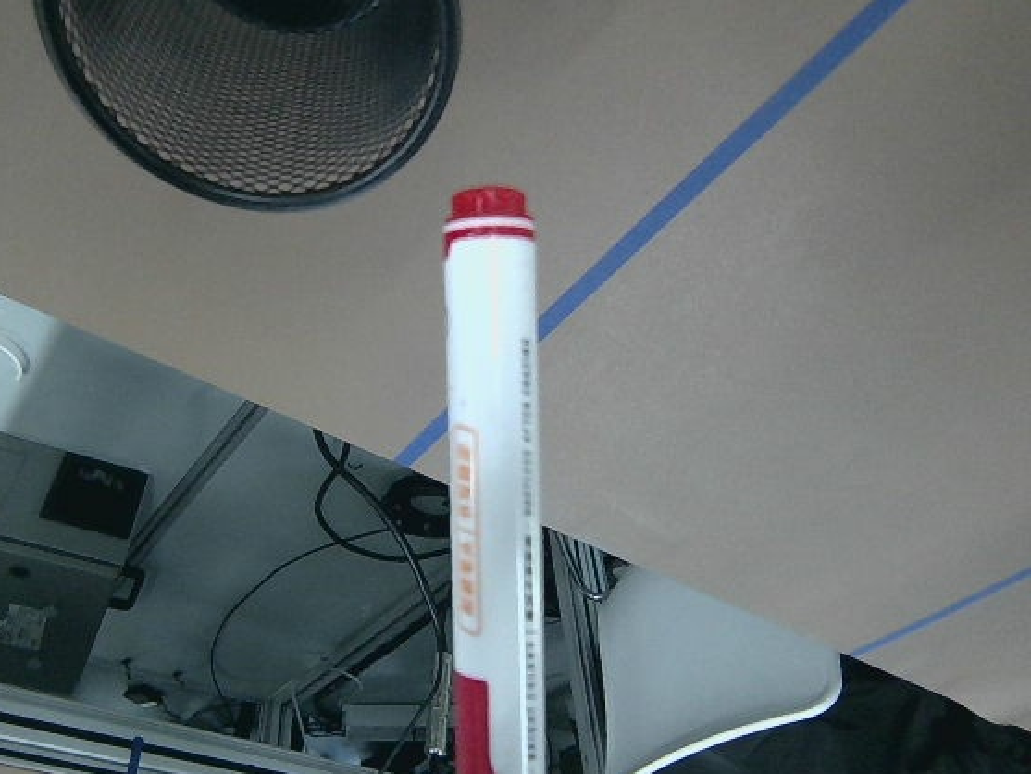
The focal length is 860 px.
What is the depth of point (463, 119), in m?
0.314
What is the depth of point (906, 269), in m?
0.371
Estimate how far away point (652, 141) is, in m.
0.323
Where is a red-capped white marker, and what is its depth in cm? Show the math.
Location: (489, 228)
Endpoints: (452, 517), (539, 514)
Size in the image = √((539 - 452)² + (517 - 514)²) = 87 px
True size ≈ 1.4 cm
Distance from the camera = focal length × true size / size in the image = 860 × 1.4 / 87 = 13.8 cm
